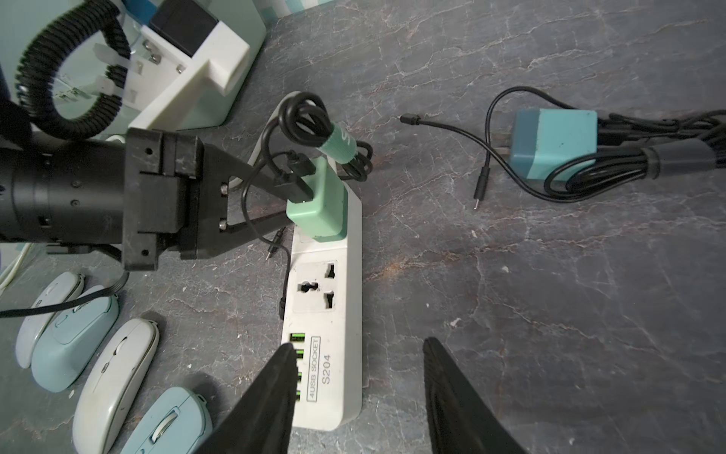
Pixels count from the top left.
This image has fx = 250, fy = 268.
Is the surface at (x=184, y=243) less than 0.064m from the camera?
No.

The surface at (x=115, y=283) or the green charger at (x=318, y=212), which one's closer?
The green charger at (x=318, y=212).

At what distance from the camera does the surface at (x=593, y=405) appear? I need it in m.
0.134m.

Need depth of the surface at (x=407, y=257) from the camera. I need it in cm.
20.1cm.

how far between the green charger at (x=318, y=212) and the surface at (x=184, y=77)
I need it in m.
0.107m.

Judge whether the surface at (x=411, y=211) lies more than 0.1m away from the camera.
Yes.

